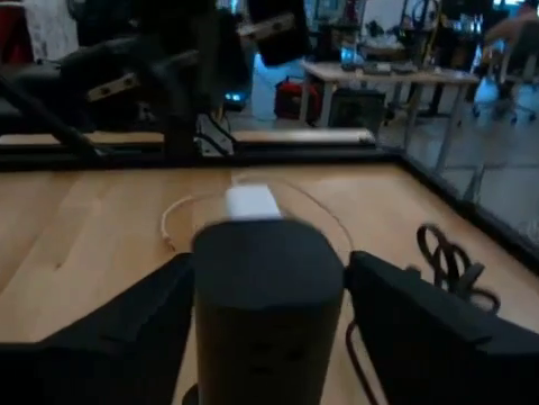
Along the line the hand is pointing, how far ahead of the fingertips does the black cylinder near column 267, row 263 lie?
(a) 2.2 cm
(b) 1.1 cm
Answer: (a) 2.2 cm
